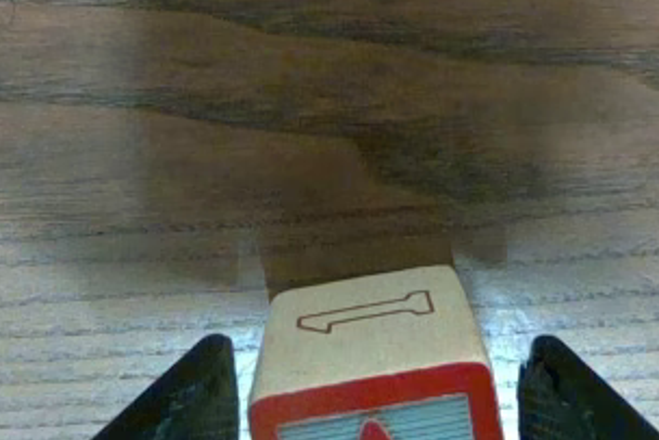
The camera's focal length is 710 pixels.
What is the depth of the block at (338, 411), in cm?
8.3
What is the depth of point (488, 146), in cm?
10.8
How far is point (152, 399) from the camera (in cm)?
7.5
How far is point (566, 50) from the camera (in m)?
0.106
